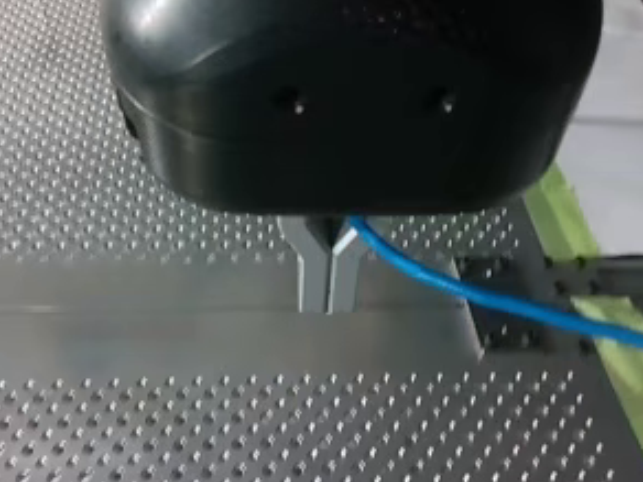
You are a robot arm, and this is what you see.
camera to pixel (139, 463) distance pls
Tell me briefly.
Somewhere near 44 centimetres.

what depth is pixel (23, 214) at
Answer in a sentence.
It's about 58 centimetres away.

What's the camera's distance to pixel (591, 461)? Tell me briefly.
Maybe 47 centimetres.

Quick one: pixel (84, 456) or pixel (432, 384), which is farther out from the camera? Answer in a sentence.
The more distant is pixel (432, 384).

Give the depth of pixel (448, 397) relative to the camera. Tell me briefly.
Estimated at 49 centimetres.

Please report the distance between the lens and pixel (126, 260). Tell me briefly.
Close to 56 centimetres.

